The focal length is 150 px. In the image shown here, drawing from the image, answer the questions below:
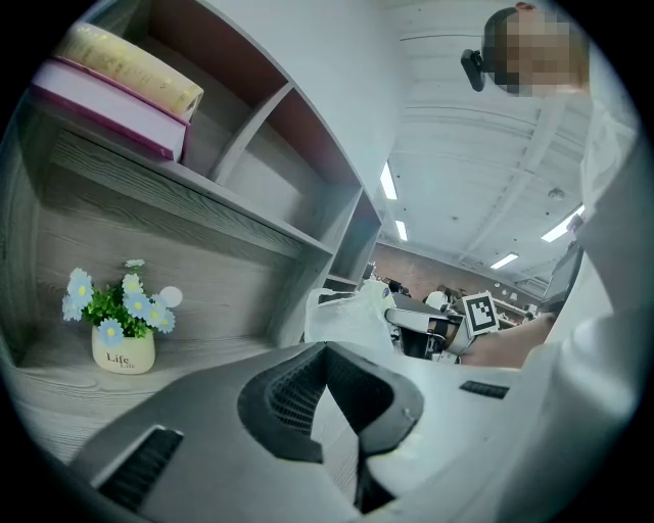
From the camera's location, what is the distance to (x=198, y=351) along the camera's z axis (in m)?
0.269

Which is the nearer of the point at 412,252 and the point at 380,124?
the point at 380,124

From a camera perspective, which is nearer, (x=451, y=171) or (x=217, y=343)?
(x=217, y=343)

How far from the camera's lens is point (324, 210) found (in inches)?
18.41

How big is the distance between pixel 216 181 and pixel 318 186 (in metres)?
0.358

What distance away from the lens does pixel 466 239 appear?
3.091 m

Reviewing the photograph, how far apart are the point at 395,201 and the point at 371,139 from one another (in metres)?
3.043

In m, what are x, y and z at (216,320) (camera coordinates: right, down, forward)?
(-0.286, 0.153, 0.332)

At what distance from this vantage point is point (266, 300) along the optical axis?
1.470ft

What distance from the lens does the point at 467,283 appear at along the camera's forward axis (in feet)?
12.851

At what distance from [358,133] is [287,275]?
0.621m

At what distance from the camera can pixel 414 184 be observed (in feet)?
8.007

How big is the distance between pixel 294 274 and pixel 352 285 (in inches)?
10.46

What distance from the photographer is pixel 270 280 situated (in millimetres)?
438

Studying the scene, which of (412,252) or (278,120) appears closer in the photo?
(278,120)

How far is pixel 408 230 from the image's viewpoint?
13.783 feet

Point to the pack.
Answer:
(347, 313)

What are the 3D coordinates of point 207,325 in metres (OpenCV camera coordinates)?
(-0.301, 0.163, 0.315)
